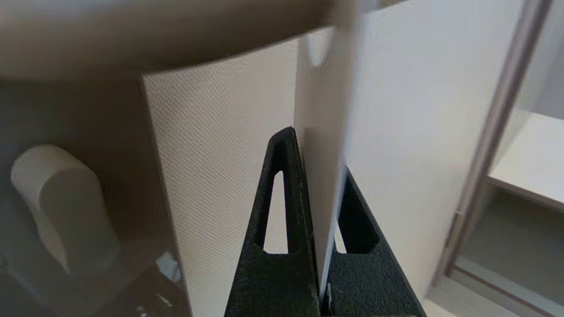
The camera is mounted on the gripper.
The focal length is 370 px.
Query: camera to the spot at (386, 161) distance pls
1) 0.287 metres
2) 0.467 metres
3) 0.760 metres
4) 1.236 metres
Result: 2
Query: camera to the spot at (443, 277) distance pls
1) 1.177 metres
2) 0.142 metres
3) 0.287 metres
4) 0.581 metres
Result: 1
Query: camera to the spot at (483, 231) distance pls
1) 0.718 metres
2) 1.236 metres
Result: 2
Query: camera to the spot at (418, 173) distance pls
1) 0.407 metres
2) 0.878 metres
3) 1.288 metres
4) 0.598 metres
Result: 4
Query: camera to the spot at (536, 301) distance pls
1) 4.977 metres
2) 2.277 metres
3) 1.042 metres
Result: 3
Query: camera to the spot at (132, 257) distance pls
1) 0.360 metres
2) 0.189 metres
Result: 2
